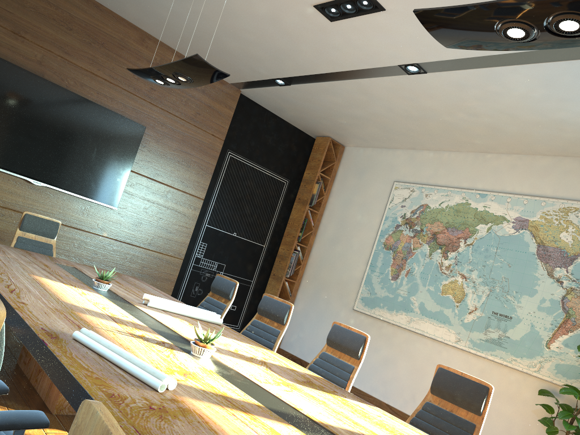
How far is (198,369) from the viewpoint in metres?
2.43

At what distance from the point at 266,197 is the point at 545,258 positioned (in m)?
4.28

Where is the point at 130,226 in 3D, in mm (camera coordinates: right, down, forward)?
(-2151, -194, 6769)

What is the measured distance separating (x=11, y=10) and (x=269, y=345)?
15.1ft

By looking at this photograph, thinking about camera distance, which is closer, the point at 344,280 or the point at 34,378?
the point at 34,378

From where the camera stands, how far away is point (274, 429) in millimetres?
1921

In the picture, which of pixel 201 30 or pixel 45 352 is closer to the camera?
pixel 45 352

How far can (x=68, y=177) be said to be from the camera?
6.08 m

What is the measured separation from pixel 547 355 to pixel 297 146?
4.98 metres

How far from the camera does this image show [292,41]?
17.6 ft

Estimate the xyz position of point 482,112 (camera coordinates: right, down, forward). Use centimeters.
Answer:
(213, -142, 554)

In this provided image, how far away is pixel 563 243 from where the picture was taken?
18.8 ft

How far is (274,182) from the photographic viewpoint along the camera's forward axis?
8.38 meters

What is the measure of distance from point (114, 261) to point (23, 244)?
171 cm

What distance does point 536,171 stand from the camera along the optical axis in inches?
244

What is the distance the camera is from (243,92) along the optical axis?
7580 millimetres

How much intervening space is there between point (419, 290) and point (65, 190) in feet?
15.6

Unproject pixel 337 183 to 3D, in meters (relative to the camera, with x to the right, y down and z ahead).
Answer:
(0.81, -0.97, 8.56)

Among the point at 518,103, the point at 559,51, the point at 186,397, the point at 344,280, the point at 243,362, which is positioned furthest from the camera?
the point at 344,280

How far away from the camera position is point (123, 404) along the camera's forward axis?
167 cm

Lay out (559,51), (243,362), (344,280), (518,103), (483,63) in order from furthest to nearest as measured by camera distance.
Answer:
(344,280), (518,103), (483,63), (559,51), (243,362)

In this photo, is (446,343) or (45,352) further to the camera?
(446,343)

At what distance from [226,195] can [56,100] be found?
9.14 ft
